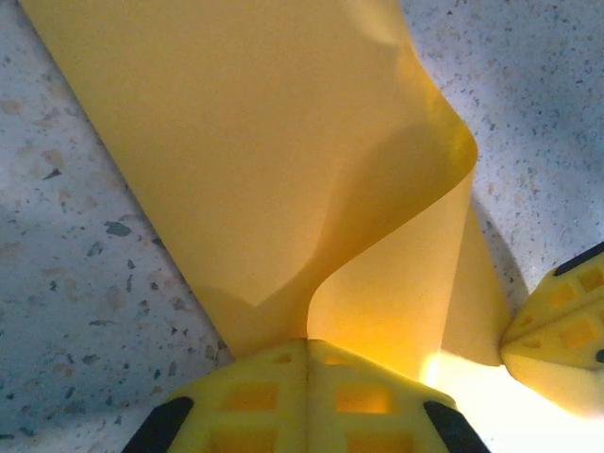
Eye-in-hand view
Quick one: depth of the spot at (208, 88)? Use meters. 0.08
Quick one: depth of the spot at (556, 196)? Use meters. 0.16
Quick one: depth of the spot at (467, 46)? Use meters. 0.13
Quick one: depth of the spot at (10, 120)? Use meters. 0.07
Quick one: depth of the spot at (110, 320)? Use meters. 0.08
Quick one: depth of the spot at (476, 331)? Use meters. 0.13
